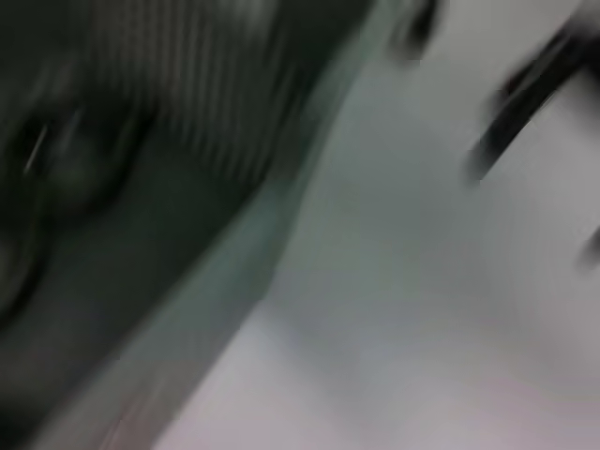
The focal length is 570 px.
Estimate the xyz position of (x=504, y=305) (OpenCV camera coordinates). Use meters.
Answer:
(0.141, 0.052, 0.385)

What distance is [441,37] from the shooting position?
0.492 meters

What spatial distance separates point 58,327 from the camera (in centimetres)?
32.0

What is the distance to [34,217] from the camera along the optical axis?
13.54 inches

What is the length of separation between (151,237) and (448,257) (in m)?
0.200

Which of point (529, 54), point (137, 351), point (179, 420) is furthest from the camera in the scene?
point (529, 54)

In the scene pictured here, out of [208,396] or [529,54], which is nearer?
[208,396]

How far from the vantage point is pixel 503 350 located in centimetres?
36.9

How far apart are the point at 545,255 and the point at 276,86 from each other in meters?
0.230

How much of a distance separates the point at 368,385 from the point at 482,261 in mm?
125

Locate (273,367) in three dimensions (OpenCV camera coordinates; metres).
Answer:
(-0.012, 0.082, 0.337)

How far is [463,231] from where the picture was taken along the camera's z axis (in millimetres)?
407

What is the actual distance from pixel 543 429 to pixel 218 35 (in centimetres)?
30.1

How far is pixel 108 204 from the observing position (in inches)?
14.32

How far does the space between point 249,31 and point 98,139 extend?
0.135 meters

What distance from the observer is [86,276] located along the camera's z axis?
0.338m

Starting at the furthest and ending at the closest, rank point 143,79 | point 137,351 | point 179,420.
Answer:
1. point 143,79
2. point 179,420
3. point 137,351

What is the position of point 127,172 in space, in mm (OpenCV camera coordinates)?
(-109, -36, 377)

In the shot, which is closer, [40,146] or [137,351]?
[137,351]

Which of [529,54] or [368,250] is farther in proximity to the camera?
[529,54]

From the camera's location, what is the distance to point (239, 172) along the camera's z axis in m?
0.389

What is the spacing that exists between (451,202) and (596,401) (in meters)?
0.159

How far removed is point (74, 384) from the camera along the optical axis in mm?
306
